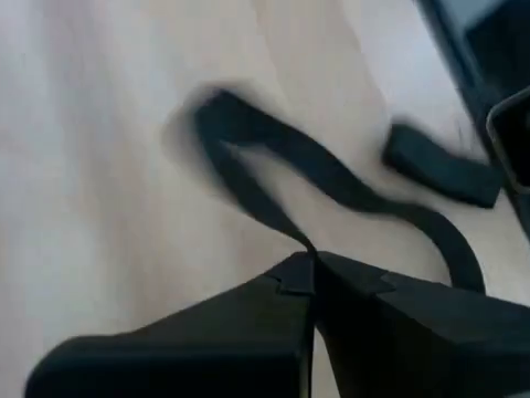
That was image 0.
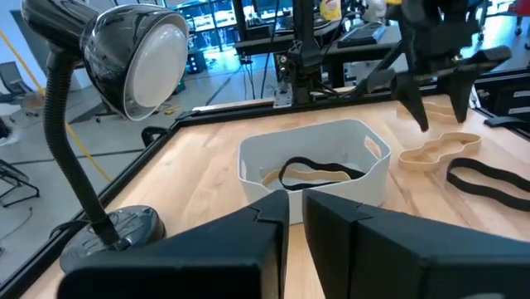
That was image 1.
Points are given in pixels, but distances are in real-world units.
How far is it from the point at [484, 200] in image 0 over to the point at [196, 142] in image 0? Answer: I get 12.7 cm.
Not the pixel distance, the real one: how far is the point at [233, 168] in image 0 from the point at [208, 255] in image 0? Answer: About 3.6 cm apart.
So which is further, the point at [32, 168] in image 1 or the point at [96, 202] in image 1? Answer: Looks like the point at [32, 168] in image 1.
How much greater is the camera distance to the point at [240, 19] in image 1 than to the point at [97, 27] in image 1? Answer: By about 99.1 cm.
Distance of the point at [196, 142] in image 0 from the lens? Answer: Looks like 14.7 cm.
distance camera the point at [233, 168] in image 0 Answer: About 14.7 cm from the camera.
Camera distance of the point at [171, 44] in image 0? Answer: It's about 15.5 cm away.
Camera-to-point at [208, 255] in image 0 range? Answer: Its depth is about 13.8 cm.
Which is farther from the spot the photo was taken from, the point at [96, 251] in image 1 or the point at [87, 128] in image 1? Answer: The point at [87, 128] in image 1 is the more distant one.
